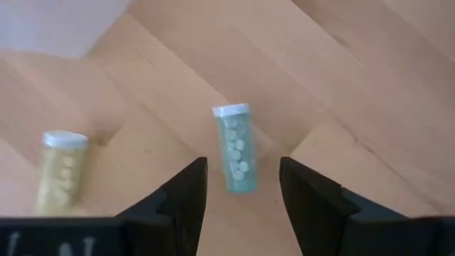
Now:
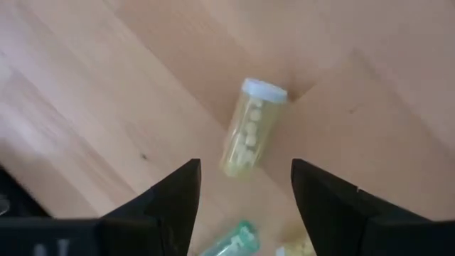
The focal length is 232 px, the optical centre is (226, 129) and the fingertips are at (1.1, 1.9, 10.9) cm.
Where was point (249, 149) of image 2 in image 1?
[67, 192]
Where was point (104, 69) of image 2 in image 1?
out of view
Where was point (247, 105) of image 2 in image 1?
[49, 154]
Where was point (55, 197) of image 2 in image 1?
out of view
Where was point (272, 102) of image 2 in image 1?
[80, 148]
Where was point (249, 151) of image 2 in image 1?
[66, 194]
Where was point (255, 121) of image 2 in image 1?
[69, 167]
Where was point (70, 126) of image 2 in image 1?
out of view
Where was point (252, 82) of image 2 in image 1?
[50, 135]
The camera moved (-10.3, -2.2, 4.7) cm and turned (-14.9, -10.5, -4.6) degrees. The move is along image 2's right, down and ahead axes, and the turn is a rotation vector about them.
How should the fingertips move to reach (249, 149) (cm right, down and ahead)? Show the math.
In image 1: (67, 192)
Lens distortion: small
Without the rotation = (67, 192) rotated by (14.9, 10.5, 4.6) degrees = (125, 117)
Parallax in x = 125 - 249 = -124 px
Pixels from centre = 125 - 226 = -101 px
Depth = (focal length · move right - pixels from centre · move ahead) / parallax = (232 · (-10.3) - (-101) · 4.7) / (-124) = (-2389.6 - (-474.7)) / (-124) = -1914.9 / (-124) = 15.4 cm
Right of the camera = (x - centre x) · depth / focal length = (249 - 226) · 15.4 / 232 = 1.5 cm
Down from the camera = (y - centre y) · depth / focal length = (149 - 129) · 15.4 / 232 = 1.3 cm
Offset = (right, down, depth) - fingertips = (1.5, 1.3, 15.4) - (1.1, 1.9, 10.9) = (0.4, -0.6, 4.5) cm
Would closing now pinch that exact spot? no
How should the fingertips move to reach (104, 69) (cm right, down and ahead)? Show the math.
In image 1: out of view, so can't triangulate
Depth ≈ 17.0 cm
Right of the camera = (x - centre x) · depth / focal length = (104 - 226) · 17.0 / 232 = -8.9 cm
Down from the camera = (y - centre y) · depth / focal length = (69 - 129) · 17.0 / 232 = -4.4 cm
Offset = (right, down, depth) - fingertips = (-8.9, -4.4, 17.0) - (1.1, 1.9, 10.9) = (-10.0, -6.3, 6.1) cm
Would closing now pinch that exact spot? no
